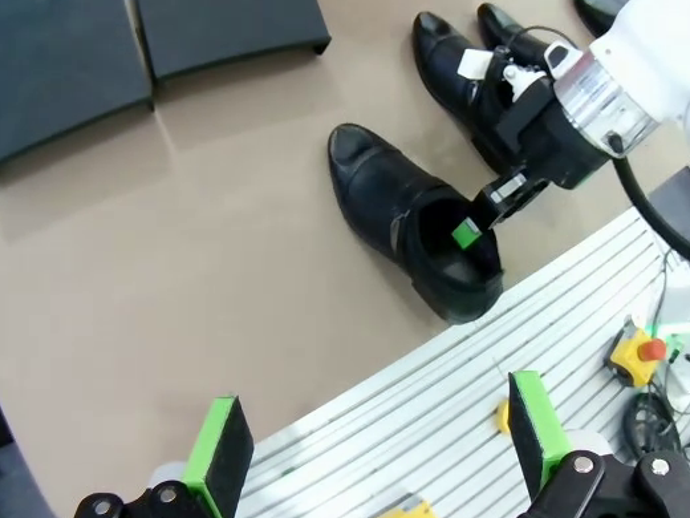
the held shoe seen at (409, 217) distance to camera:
45.8 centimetres
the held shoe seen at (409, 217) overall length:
26.3 centimetres
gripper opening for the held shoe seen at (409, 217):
10.1 centimetres
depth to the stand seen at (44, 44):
40.4 centimetres
